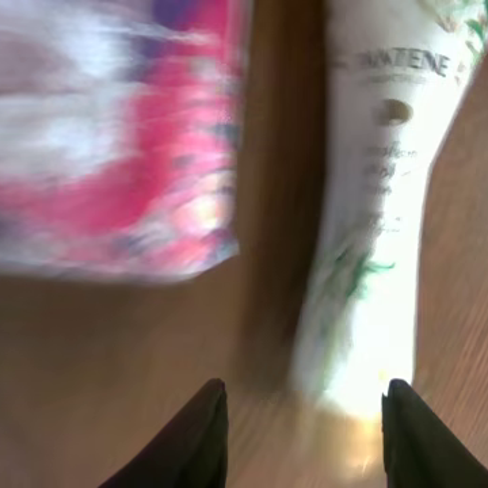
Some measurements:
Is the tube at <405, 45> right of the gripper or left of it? right
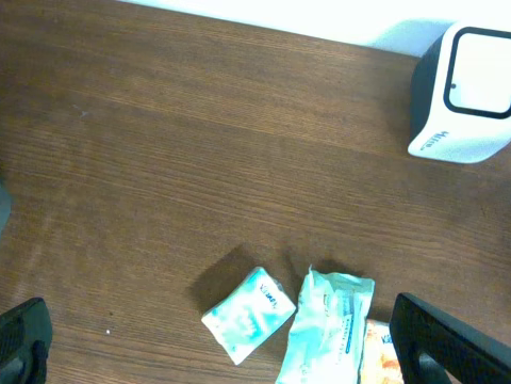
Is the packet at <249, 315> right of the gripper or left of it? right
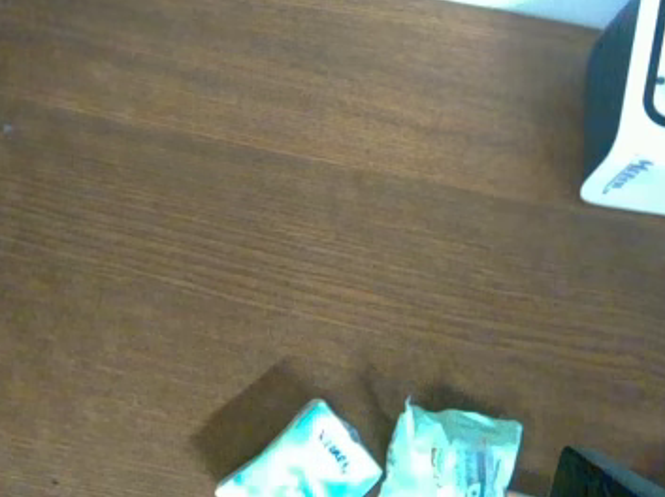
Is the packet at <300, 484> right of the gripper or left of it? right
